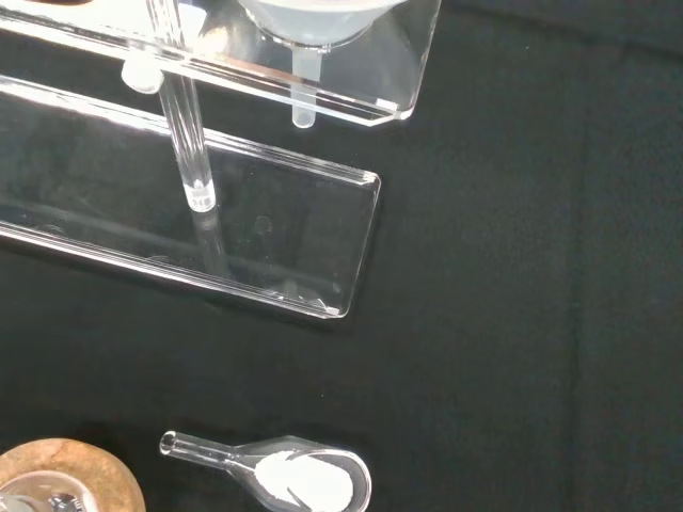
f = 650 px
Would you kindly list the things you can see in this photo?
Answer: I can see a clear plastic rack, a clear tube, a translucent funnel-like item, a clear vessel holding white powder, and a brown ring with a clear item in it, all over a black surface.
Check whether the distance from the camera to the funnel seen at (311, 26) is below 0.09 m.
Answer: nope
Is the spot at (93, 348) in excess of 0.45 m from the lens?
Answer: nope
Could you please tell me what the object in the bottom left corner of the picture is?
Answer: It is a round brown ring, resembling cork, with a clear glass-like item sitting in it.
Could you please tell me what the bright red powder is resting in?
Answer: The powder is actually white; it's in a clear scoop-shaped vessel.
